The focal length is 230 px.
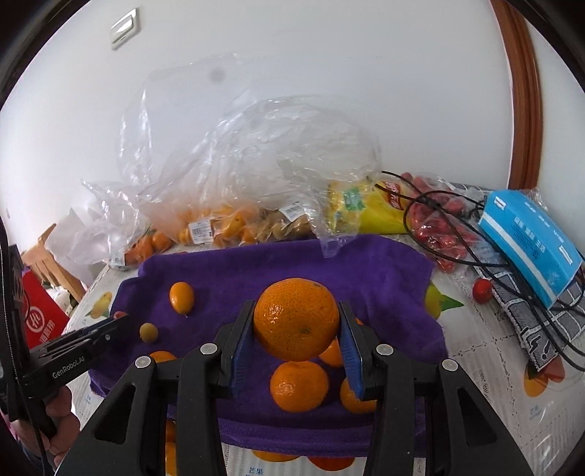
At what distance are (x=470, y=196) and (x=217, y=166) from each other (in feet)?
1.241

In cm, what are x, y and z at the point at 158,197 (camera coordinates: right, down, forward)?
(-11.8, -4.4, 16.4)

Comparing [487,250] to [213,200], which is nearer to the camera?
[487,250]

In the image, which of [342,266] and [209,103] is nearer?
[342,266]

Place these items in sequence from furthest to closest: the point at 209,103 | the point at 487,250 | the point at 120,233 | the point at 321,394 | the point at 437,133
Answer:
the point at 437,133 → the point at 209,103 → the point at 120,233 → the point at 487,250 → the point at 321,394

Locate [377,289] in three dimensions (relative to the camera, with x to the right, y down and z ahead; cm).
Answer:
(7.9, 3.9, 21.0)

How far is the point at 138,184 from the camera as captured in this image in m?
0.183

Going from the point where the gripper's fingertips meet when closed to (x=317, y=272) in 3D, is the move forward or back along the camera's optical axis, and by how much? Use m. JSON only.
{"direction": "forward", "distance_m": 0.132}

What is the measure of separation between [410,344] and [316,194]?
170 mm

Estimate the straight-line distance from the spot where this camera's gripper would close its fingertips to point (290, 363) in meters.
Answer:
0.049

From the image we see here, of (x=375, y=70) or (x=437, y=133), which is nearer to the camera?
(x=375, y=70)

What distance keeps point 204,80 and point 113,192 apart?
0.224 meters

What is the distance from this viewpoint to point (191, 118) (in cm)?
29.5

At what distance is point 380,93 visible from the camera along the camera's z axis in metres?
0.292

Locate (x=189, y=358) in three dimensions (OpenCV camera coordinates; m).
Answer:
(-0.039, 0.039, 0.069)

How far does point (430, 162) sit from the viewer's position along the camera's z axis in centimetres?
35.0

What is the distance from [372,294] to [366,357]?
15.1 centimetres

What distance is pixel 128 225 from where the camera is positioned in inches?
10.11

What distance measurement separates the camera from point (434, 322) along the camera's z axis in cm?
15.0

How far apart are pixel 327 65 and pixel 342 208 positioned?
0.800 ft

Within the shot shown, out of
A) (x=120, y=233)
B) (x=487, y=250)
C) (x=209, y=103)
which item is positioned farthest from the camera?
(x=209, y=103)

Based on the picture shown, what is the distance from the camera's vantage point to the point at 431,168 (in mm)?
358

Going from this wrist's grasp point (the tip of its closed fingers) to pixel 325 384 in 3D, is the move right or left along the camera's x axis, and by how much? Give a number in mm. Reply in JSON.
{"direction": "right", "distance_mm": 19}

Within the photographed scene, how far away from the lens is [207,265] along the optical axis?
11.32 inches

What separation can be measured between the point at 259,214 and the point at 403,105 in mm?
310

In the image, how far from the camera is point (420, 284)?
20.7cm

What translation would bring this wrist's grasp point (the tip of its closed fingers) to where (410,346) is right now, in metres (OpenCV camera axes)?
(0.081, 0.034, 0.009)
